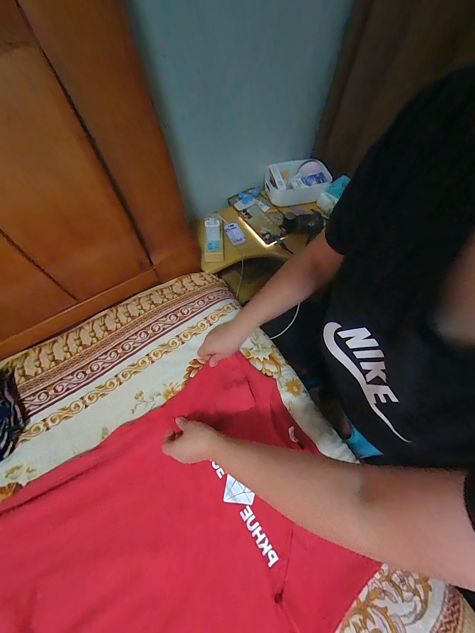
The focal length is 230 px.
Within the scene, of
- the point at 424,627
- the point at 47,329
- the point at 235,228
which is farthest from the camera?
the point at 235,228

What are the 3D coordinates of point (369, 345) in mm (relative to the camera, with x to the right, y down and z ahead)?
(152, 34, 263)

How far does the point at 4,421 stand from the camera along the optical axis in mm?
410

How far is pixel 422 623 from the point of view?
1.078 feet

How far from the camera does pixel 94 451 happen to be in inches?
16.28

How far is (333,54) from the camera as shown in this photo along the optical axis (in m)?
0.64

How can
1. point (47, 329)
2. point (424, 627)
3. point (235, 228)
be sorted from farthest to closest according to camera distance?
point (235, 228), point (47, 329), point (424, 627)

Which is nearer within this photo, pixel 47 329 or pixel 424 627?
pixel 424 627

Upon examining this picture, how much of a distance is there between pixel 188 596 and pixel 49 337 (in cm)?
54.3

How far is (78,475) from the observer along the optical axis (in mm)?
399

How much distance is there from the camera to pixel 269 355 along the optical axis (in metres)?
0.51

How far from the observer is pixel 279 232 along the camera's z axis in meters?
0.71

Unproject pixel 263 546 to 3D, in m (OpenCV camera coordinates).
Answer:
(0.042, 0.369, 0.366)

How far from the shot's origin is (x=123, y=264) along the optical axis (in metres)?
0.51

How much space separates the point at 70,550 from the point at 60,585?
3.9 centimetres

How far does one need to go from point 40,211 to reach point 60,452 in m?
0.42

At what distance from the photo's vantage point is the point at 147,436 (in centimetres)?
42.7

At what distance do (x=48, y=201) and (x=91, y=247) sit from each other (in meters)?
0.10

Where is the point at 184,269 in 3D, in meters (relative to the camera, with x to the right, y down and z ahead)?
(-0.142, -0.126, 0.614)

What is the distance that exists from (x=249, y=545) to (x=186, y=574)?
10.5cm

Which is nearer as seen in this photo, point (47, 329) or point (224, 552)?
point (224, 552)

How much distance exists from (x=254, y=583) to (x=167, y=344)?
1.375 ft

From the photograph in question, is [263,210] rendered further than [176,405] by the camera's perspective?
Yes
